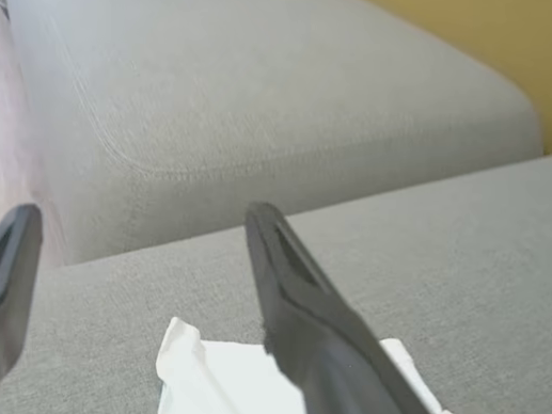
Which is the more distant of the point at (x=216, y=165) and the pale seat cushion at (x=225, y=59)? The pale seat cushion at (x=225, y=59).
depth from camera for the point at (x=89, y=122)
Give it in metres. About 0.549m.
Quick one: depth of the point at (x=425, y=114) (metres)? About 0.623m.
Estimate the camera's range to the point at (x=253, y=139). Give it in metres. About 0.531m.
